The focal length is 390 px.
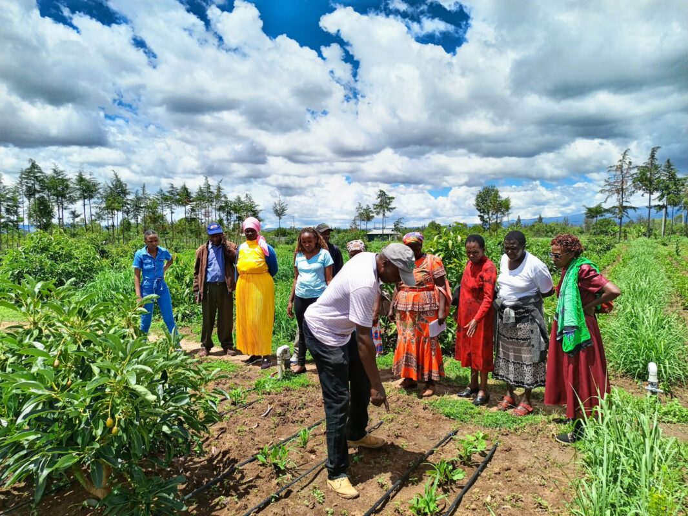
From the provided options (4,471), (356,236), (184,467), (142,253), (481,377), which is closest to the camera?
(4,471)

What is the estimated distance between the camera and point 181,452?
2559mm

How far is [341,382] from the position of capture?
2395 millimetres

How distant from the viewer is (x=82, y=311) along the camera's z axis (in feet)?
6.93

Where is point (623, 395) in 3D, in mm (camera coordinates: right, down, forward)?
(2388, 1173, 3350)

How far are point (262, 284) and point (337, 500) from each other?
2734 mm

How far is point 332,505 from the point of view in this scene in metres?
2.34

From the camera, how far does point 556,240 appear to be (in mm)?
2945

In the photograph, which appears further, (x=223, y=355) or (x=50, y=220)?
(x=50, y=220)

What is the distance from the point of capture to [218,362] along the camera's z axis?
15.9 ft

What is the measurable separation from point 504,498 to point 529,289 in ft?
5.23

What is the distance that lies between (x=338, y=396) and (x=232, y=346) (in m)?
3.40

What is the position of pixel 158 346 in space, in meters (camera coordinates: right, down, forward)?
(-1.03, 0.49, 2.17)

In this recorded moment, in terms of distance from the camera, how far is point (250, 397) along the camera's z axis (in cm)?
379

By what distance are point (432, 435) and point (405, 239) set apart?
173 cm

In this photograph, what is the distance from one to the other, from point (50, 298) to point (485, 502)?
2715 millimetres

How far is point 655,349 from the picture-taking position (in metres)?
4.33

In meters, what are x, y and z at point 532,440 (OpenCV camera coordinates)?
(1.46, 1.42, 3.04)

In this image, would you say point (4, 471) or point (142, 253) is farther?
point (142, 253)

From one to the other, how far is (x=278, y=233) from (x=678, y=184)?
38.6 meters

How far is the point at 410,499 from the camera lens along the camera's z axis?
2387 millimetres

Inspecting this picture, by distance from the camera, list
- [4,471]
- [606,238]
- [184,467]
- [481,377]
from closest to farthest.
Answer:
[4,471]
[184,467]
[481,377]
[606,238]

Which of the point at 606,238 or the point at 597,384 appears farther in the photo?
the point at 606,238
